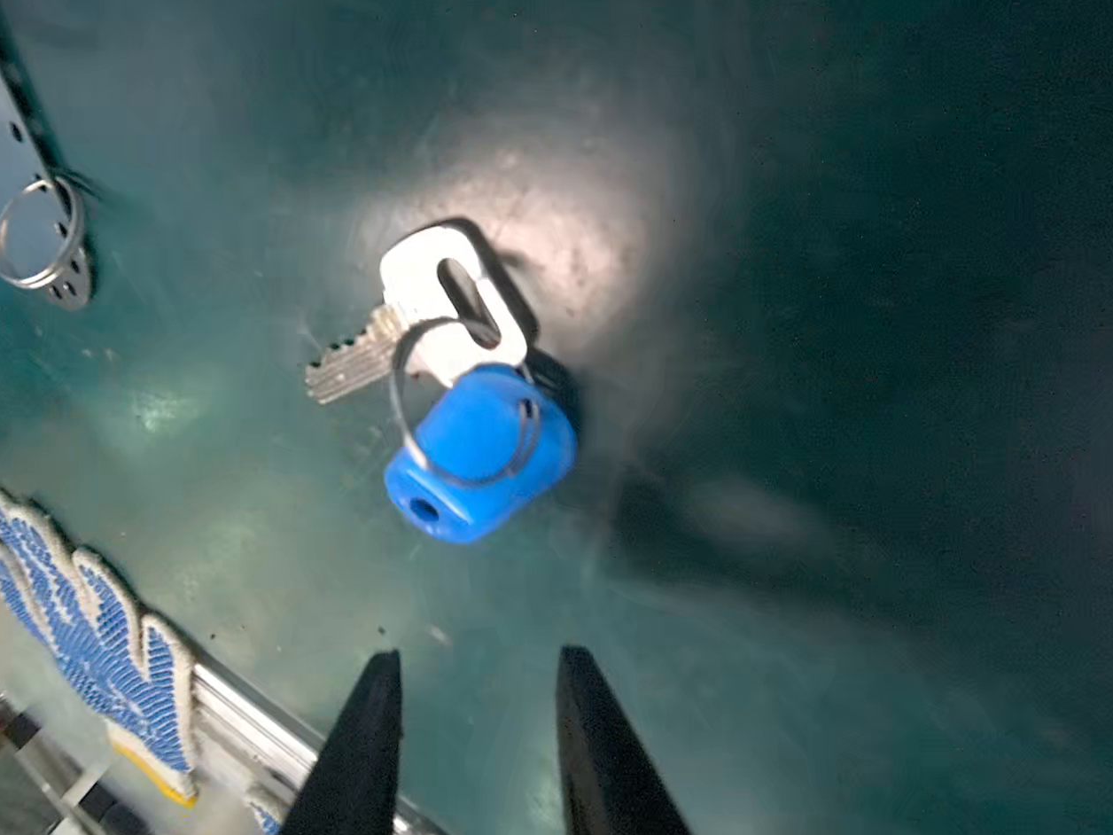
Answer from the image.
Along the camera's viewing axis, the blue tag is 8.9 cm out.
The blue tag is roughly 2.0 cm across.
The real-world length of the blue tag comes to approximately 2.9 cm.
